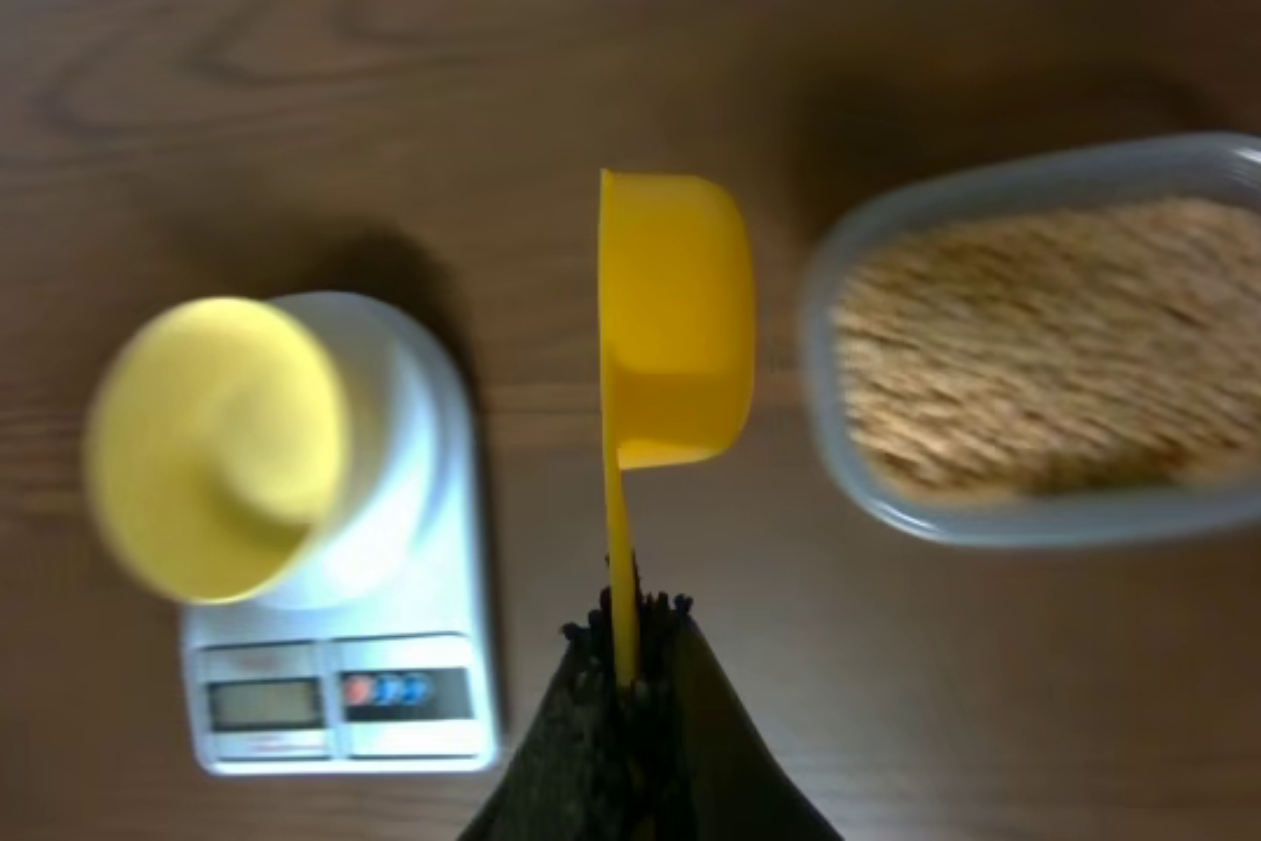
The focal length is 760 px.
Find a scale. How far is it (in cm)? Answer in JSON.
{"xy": [337, 666], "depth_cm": 34.1}
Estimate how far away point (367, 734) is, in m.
0.338
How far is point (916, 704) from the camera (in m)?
0.301
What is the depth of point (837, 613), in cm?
31.1
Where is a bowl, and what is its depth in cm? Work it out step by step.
Location: (1241, 171)
Edge pixels: (1066, 153), (1119, 539)
Size in pixels = sqrt((1119 - 1066)^2 + (539 - 153)^2) = 390 px
Real size: about 12.4 cm
Depth = focal length * real size / size in pixels = 760 * 12.4 / 390 = 24.2 cm
